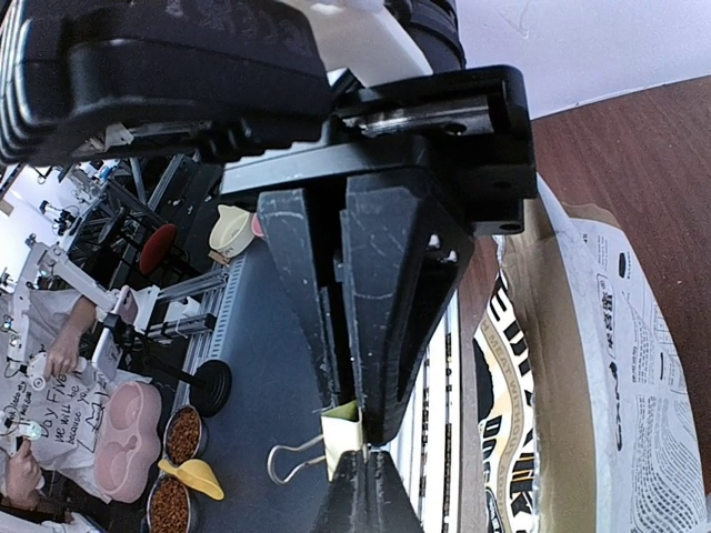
Say the depth of the spot at pixel <596, 130>. Report lengths in inches. Leave out the unit. Answer: 20
Check the photo: how much farther is the spot at pixel <192, 178> than the spot at pixel <623, 167>, in inches? Leave out the unit. Answer: 128
closer to camera: the spot at pixel <611, 402> or the spot at pixel <158, 138>? Answer: spot at pixel <158, 138>
What distance is the spot at pixel <654, 451> from the camera at, in inches? Leave out the unit. Answer: 6
How much distance separates the camera from the spot at pixel <263, 418>, in inches? Leave out the unit. Answer: 21
Find the distance between the spot at pixel <263, 418> and the spot at pixel <158, 138>. Report lengths in inches. Leave out the unit. Answer: 22
